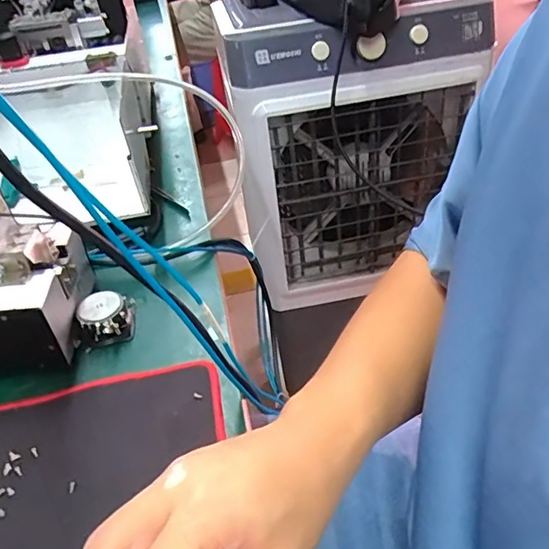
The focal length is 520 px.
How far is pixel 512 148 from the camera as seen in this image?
0.903 ft

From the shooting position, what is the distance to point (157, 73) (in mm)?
1124

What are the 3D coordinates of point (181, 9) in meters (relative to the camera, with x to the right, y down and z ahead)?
(-0.348, -0.998, 1.938)

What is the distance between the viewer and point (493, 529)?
0.26m

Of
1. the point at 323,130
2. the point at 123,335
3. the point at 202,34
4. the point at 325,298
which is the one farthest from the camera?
the point at 202,34

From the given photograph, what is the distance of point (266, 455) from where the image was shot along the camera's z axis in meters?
0.29

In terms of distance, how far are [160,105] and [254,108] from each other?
0.23m

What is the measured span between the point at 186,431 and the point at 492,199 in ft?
0.93

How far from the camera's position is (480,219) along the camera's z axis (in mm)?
298

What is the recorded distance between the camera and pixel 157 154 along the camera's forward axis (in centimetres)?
77.0

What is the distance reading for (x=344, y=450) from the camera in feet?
1.00

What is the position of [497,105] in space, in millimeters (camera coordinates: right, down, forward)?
(128, -97, 293)

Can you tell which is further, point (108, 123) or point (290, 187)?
point (290, 187)

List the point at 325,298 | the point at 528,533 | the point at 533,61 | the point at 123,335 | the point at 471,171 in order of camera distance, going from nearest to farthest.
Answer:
the point at 528,533
the point at 533,61
the point at 471,171
the point at 123,335
the point at 325,298

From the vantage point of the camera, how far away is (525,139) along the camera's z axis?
0.27 meters

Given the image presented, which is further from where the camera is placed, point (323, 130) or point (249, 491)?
point (323, 130)

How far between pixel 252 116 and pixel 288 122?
0.06 metres

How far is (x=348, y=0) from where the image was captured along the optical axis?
67.0 cm

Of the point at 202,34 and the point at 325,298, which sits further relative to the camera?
the point at 202,34

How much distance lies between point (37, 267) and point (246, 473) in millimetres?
284

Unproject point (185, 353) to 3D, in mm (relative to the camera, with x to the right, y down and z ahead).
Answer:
(-80, 71, 475)

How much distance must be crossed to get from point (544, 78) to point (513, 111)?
2.2 centimetres

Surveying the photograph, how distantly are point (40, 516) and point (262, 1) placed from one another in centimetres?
76.2
